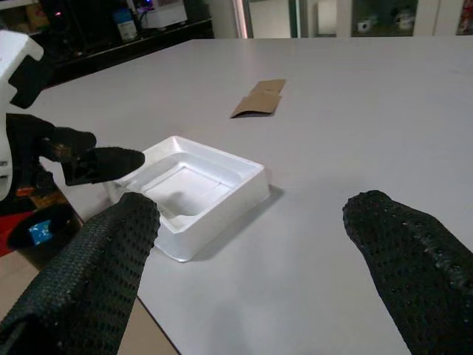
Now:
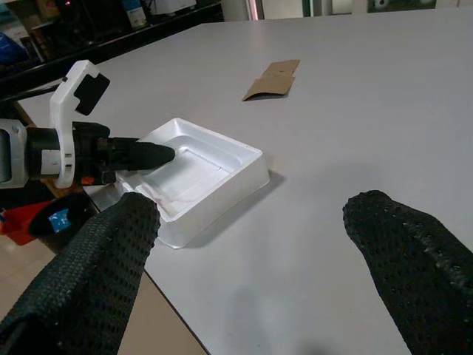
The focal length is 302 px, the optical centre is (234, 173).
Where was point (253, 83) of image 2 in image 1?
[240, 100]
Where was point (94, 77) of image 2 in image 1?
moved
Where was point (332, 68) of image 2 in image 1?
[317, 89]
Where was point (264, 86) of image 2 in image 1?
[252, 104]
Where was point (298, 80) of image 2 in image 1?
[285, 99]
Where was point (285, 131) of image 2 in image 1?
[271, 149]
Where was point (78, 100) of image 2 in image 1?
moved
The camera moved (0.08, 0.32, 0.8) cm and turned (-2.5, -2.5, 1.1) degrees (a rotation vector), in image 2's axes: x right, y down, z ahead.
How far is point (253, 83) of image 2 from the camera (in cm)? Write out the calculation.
In image 1: (240, 100)
Lens distortion: small
Corrected for the turn = (240, 100) rotated by (2.5, 2.5, -1.1) degrees = (252, 86)
Disparity in y = 86 - 83 = 3 px, too small to triangulate
Depth by eye ≈ 48.6 cm
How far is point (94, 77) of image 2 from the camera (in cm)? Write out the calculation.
In image 1: it moved, so can't triangulate
Depth by eye ≈ 27.6 cm
